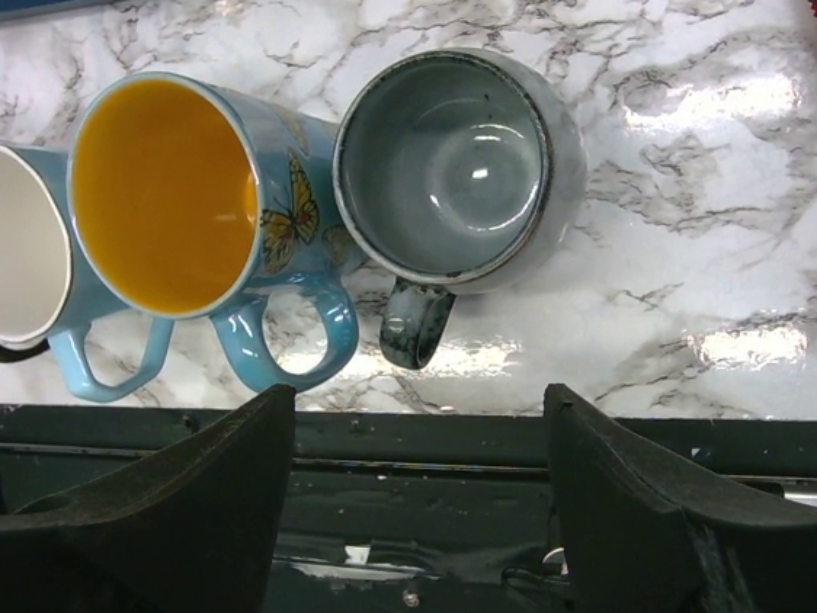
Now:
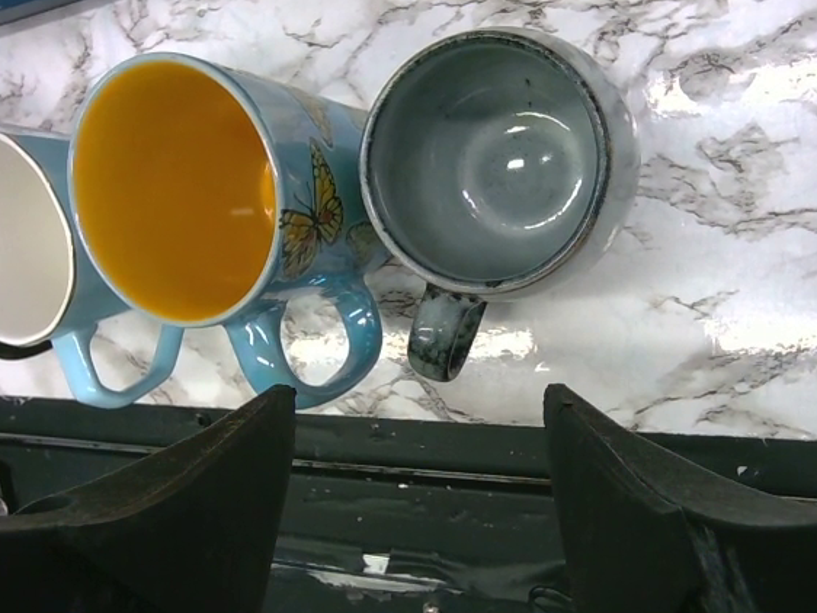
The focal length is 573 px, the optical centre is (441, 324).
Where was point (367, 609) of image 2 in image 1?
[349, 599]
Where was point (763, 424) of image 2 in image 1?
[711, 406]
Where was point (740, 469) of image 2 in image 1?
[694, 451]
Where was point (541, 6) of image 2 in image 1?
[498, 29]
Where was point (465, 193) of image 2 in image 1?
[433, 198]
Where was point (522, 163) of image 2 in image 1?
[486, 171]
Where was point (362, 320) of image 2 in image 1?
[339, 317]
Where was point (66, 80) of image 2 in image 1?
[58, 100]
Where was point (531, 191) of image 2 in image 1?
[493, 195]
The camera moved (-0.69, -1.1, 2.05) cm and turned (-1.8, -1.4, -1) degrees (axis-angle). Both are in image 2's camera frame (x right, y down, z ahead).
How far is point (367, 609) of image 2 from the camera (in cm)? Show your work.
In image 1: (349, 599)
Lens distortion: small
Corrected for the turn = (349, 599) rotated by (1.8, 1.4, 1) degrees = (360, 575)
Shift in y = 575 - 609 = -34 px
Pixels from centre = 575 - 324 = 251 px
Depth = (focal length × move down - pixels from centre × move ahead) / shift = (573 × (-1.1) - 251 × 2.05) / (-34) = (-630.3 - 514.55) / (-34) = -1144.85 / (-34) = 33.7 cm
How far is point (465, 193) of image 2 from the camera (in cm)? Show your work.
In image 1: (433, 198)
Lens distortion: small
Corrected for the turn = (433, 198) rotated by (1.8, 1.4, 1) degrees = (449, 179)
Shift in x = 449 - 465 = -16 px
Pixels from centre = 449 - 441 = 8 px
Depth = (focal length × move right - pixels from centre × move ahead) / shift = (573 × (-0.69) - 8 × 2.05) / (-16) = (-395.37 - 16.4) / (-16) = -411.77 / (-16) = 25.7 cm
